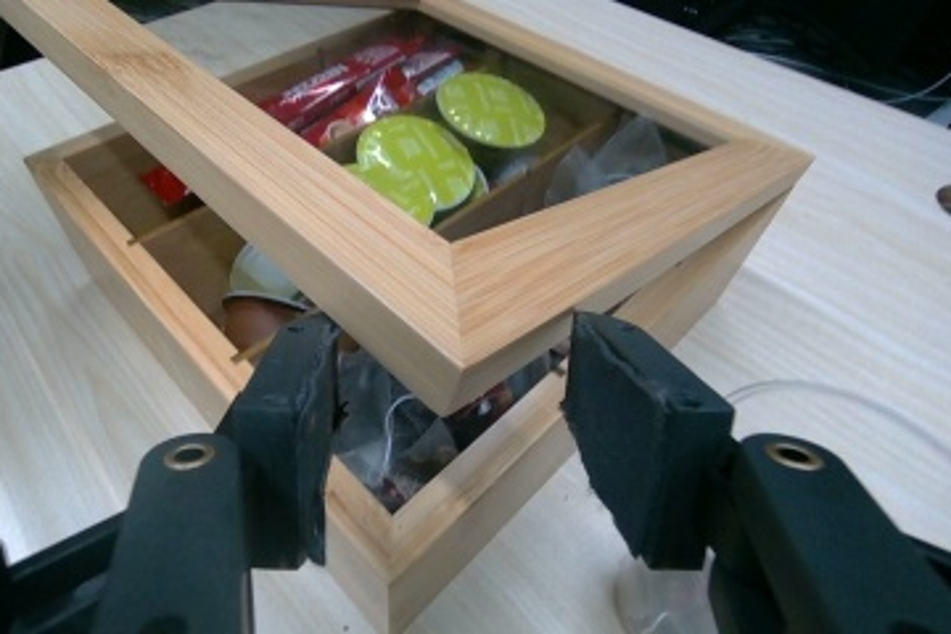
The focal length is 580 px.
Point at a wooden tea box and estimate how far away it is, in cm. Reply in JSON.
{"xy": [453, 297], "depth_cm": 9.2}
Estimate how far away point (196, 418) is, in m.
0.246
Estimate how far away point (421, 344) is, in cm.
8.4
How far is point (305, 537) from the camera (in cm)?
7.2
